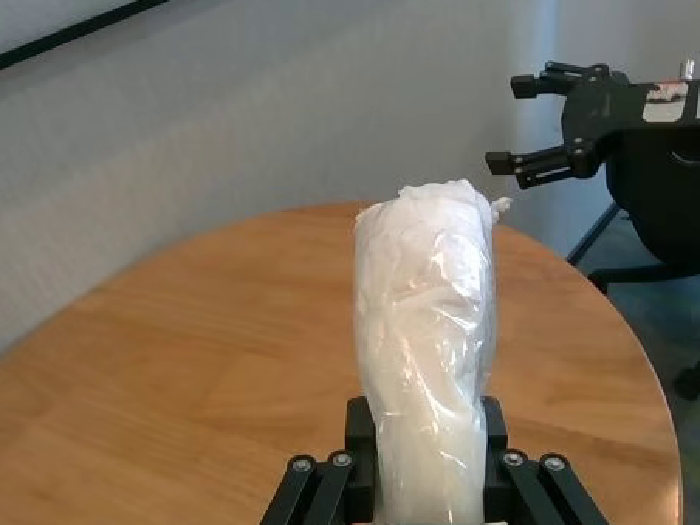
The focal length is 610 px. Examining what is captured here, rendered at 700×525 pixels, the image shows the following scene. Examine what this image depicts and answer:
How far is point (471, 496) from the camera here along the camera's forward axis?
0.138 m

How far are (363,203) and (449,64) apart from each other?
0.456 meters

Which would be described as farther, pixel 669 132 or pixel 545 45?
pixel 545 45

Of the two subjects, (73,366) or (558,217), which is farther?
(558,217)

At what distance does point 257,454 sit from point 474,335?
324 millimetres

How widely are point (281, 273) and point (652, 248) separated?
2.445 ft

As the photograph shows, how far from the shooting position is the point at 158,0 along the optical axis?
0.609 metres

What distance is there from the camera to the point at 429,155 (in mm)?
1050

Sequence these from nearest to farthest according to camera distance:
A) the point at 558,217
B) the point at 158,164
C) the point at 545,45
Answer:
the point at 158,164 → the point at 545,45 → the point at 558,217

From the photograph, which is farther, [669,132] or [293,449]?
[293,449]

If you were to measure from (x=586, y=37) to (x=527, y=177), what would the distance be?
3.013ft

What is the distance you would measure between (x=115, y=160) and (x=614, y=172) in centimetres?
96.0

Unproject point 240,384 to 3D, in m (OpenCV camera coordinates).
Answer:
(-0.088, 0.099, 0.503)

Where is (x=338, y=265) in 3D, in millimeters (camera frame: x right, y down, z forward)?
(-11, 3, 597)

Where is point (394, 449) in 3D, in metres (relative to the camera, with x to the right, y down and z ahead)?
(0.011, 0.044, 0.145)

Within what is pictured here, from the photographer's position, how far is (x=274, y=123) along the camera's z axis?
785 mm

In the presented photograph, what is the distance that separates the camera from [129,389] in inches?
20.93

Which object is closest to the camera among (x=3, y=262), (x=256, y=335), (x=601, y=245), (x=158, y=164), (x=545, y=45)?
(x=256, y=335)

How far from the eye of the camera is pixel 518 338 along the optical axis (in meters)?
0.467

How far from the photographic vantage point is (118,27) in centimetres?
60.7

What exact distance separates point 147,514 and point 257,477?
0.078 metres

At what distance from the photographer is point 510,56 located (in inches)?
44.69

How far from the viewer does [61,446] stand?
19.65 inches
